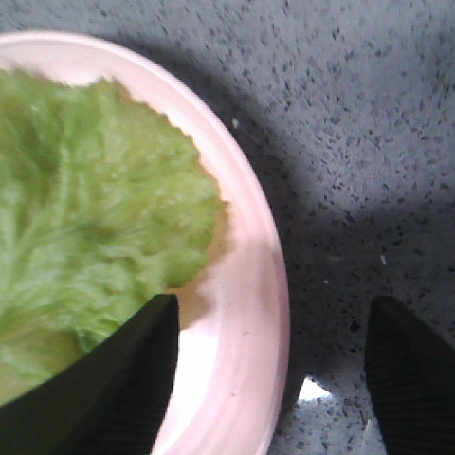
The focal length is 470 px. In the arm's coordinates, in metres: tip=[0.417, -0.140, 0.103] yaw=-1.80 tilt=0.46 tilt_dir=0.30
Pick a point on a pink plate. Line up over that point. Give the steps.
Pink plate: at (226, 400)
Spot straight below the gripper: (289, 315)
Gap right in the image: about -0.024 m
Gap up in the image: about -0.033 m
Image right, in the arm's axes = (cos(yaw), sin(yaw)) = (cos(-1.80), sin(-1.80)) = (-0.227, -0.974)
Image up, in the arm's axes = (-sin(yaw), cos(yaw)) = (0.974, -0.227)
Move = gap right * image right + gap up * image up = -0.024 * (-0.227, -0.974) + (-0.033) * (0.974, -0.227) = (-0.027, 0.031) m
New position = tip + move = (0.417, -0.140) + (-0.027, 0.031) = (0.390, -0.109) m
Distance to move = sqrt((-0.027)^2 + 0.031^2) = 0.041 m
Lined up to begin with (within 0.02 m)? 0.041 >= 0.02, so no
